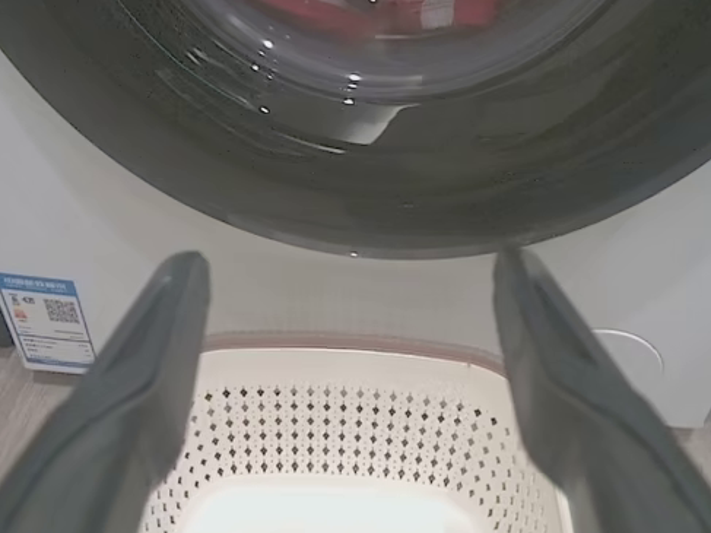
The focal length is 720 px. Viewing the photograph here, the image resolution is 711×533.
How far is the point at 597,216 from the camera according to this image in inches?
17.01

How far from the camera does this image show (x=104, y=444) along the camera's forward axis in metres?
0.08

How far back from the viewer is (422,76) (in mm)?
466

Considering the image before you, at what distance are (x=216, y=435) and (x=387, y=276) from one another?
0.19 meters

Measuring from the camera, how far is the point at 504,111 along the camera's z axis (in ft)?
1.41

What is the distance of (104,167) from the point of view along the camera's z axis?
1.679ft

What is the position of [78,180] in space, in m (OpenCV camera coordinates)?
(-0.201, -0.063, 0.522)

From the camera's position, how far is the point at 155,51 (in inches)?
16.79

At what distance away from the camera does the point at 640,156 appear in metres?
0.41

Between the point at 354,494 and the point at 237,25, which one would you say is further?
the point at 354,494

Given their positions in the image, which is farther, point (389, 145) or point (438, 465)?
point (438, 465)

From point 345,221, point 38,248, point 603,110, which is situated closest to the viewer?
point 603,110

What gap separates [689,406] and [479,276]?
24.7cm

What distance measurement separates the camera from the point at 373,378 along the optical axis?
562 mm

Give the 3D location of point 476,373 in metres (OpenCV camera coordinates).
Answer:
(0.091, 0.079, 0.537)

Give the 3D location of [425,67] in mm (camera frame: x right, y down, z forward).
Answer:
(47, -133, 473)

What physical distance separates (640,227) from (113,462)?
1.567 ft

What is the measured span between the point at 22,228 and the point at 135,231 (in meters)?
0.09

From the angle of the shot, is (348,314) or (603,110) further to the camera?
(348,314)

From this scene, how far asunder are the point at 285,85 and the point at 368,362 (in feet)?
0.72

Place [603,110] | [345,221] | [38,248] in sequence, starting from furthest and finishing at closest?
1. [38,248]
2. [345,221]
3. [603,110]

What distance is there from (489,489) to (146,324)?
53.6 centimetres

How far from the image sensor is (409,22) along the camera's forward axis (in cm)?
50.9
